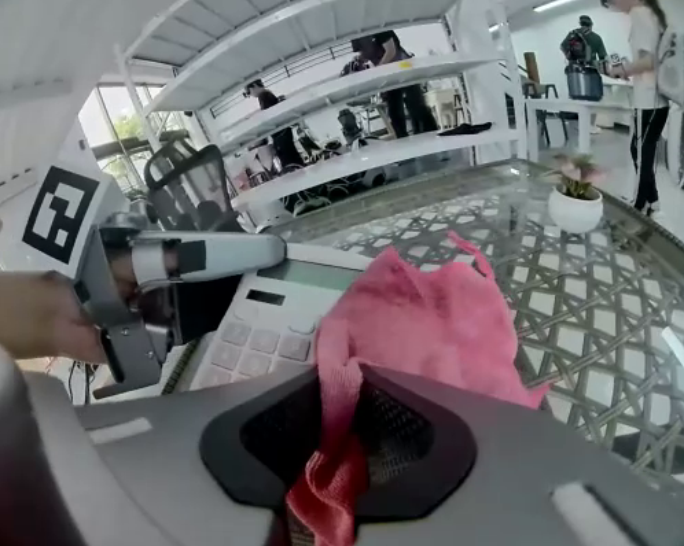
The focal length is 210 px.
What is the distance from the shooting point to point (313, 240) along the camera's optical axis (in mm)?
385

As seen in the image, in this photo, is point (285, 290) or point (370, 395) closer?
point (370, 395)

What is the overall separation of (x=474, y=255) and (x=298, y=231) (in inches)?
13.50

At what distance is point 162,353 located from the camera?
4.60 inches

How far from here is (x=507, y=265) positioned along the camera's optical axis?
179mm

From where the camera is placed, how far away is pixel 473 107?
1.05 m

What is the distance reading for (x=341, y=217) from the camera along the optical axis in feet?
1.39

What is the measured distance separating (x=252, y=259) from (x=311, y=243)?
25.8cm

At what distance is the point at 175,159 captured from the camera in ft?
2.59

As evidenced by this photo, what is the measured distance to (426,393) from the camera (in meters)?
0.07

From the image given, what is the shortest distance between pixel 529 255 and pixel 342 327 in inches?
8.39

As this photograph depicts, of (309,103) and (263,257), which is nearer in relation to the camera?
(263,257)

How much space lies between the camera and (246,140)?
1.21 m

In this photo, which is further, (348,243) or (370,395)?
(348,243)

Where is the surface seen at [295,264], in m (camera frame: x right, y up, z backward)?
(-0.032, 0.006, -0.140)

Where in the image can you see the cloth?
(433, 327)

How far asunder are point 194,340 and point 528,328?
0.36 metres

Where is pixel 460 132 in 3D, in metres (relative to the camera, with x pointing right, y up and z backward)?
(0.675, 0.791, -0.920)
